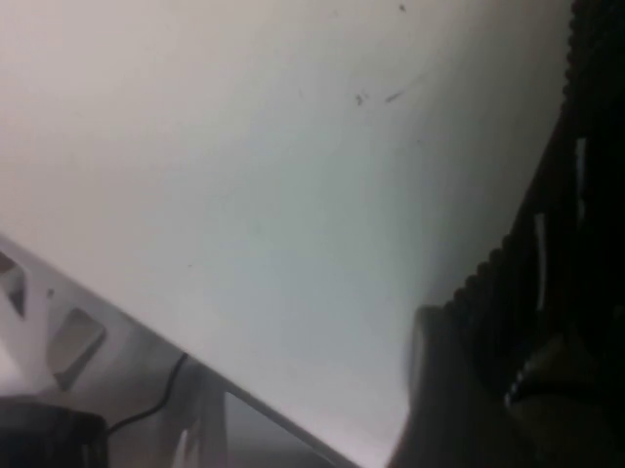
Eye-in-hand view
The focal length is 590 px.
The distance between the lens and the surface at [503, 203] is 8.2 inches.
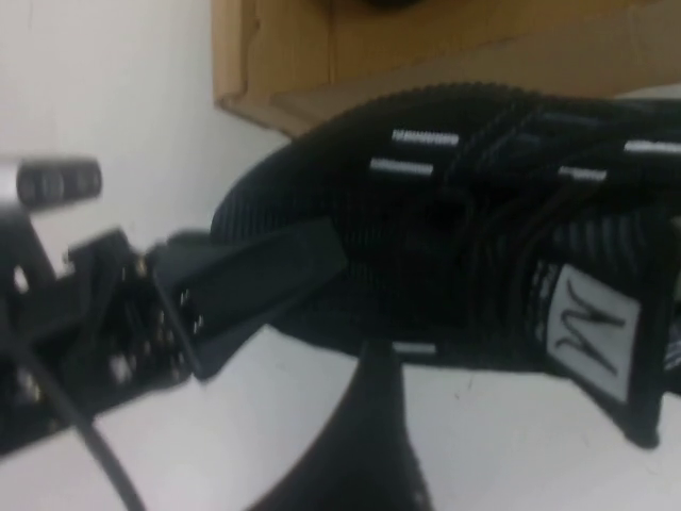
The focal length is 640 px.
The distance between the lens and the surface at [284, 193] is 10.3 inches.
